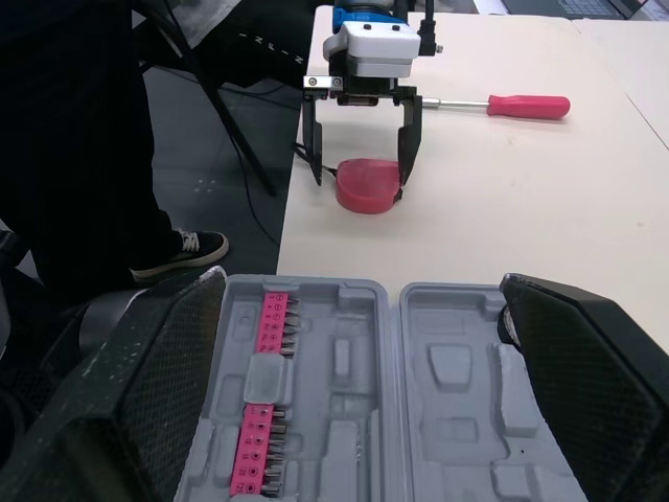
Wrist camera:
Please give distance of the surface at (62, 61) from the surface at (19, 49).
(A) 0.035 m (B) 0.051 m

(B)

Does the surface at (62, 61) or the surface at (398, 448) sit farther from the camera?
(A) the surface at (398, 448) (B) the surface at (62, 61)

(B)

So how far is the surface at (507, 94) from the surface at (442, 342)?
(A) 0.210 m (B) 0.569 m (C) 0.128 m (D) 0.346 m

(D)

